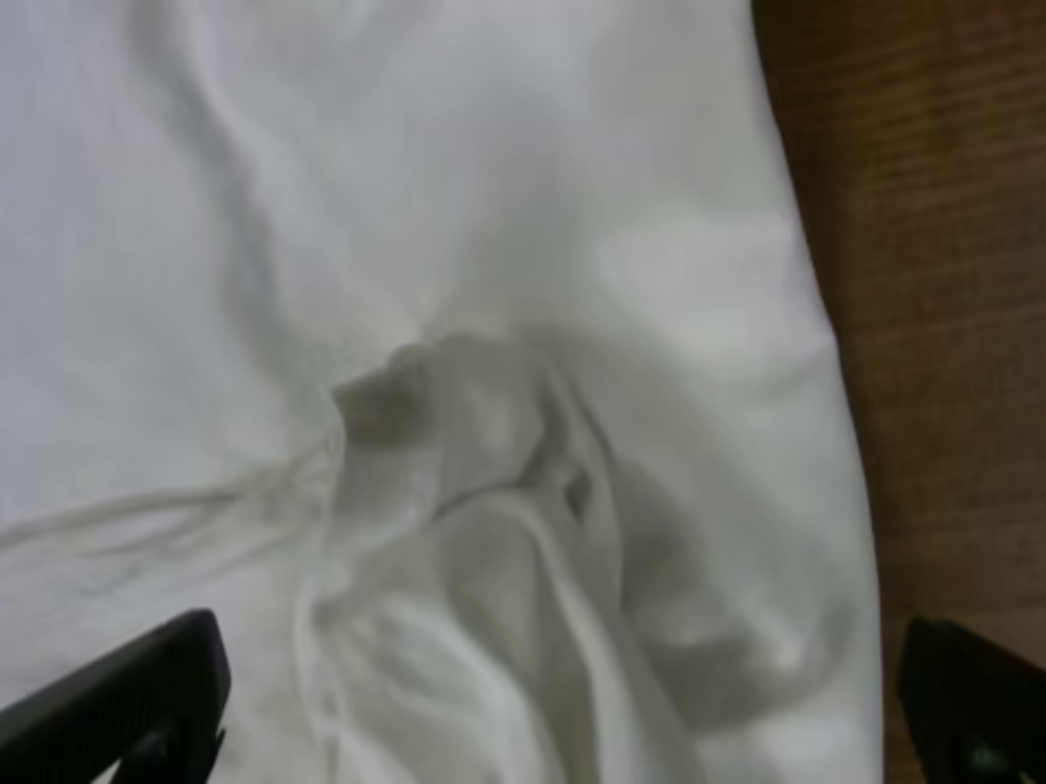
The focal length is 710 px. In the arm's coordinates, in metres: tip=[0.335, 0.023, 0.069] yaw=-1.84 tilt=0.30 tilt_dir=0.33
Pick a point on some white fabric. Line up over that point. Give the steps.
White fabric: at (232, 192)
Going straight down, the gripper lands at: (634, 476)
Offset right in the picture ≈ -0.105 m
Offset up in the picture ≈ 0.068 m
Picture right, in the arm's axes = (cos(yaw), sin(yaw)) = (cos(-1.84), sin(-1.84)) = (-0.266, -0.964)
Picture up, in the arm's axes = (-sin(yaw), cos(yaw)) = (0.964, -0.266)
Move = offset right * picture right + offset up * picture up = -0.105 * (-0.266, -0.964) + 0.068 * (0.964, -0.266) = (0.093, 0.083) m
Goal = tip + move = (0.335, 0.023) + (0.093, 0.083) = (0.428, 0.106) m
Distance to move = sqrt(0.093^2 + 0.083^2) = 0.125 m
Lined up before the move (within 0.02 m)? 0.125 >= 0.02, so no
